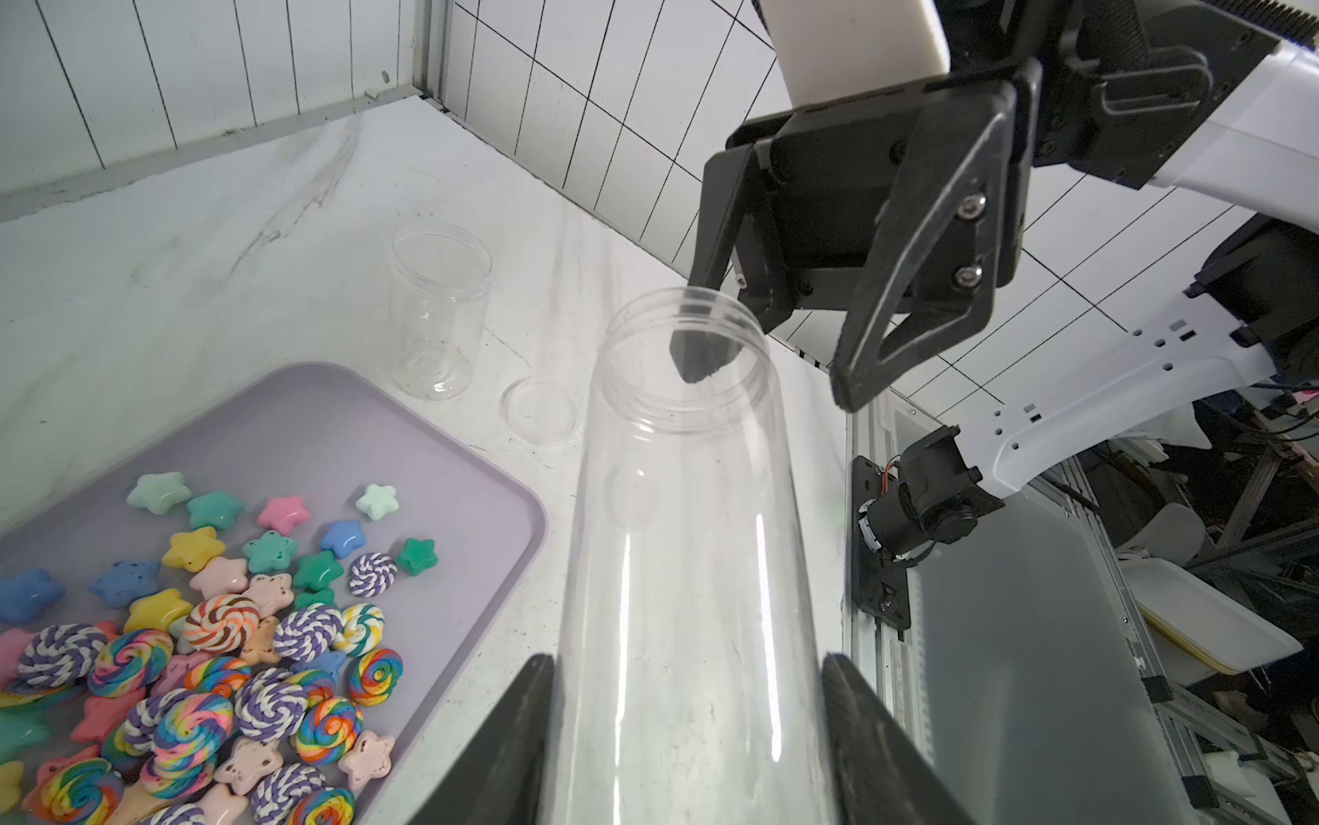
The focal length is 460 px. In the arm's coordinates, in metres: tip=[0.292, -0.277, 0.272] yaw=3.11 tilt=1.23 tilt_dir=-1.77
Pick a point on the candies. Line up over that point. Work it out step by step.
Candies: at (235, 642)
Where the gripper would land: (491, 790)
Offset right in the image ≈ -0.141 m
Offset up in the image ≈ 0.049 m
Image right, in the arm's axes = (cos(yaw), sin(yaw)) = (cos(3.11), sin(3.11)) = (-1.000, 0.032)
Image up, in the arm's axes = (-sin(yaw), cos(yaw)) = (-0.032, -1.000)
Move = offset right * image right + offset up * image up = -0.141 * (-1.000, 0.032) + 0.049 * (-0.032, -1.000) = (0.139, -0.054) m
New position = tip + move = (0.292, -0.277) + (0.139, -0.054) = (0.431, -0.331) m
Distance to move = sqrt(0.139^2 + (-0.054)^2) = 0.149 m
Lined up before the move (within 0.02 m)? 0.149 >= 0.02, so no
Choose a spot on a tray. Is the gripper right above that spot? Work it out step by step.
Tray: at (465, 465)
Where the gripper would land: (491, 790)
Offset right in the image ≈ -0.068 m
Offset up in the image ≈ 0.186 m
Image right, in the arm's axes = (cos(yaw), sin(yaw)) = (cos(3.11), sin(3.11)) = (-1.000, 0.032)
Image up, in the arm's axes = (-sin(yaw), cos(yaw)) = (-0.032, -1.000)
Move = offset right * image right + offset up * image up = -0.068 * (-1.000, 0.032) + 0.186 * (-0.032, -1.000) = (0.062, -0.188) m
New position = tip + move = (0.292, -0.277) + (0.062, -0.188) = (0.354, -0.465) m
Distance to move = sqrt(0.062^2 + (-0.188)^2) = 0.198 m
Lined up (within 0.02 m)? 0.198 >= 0.02, so no
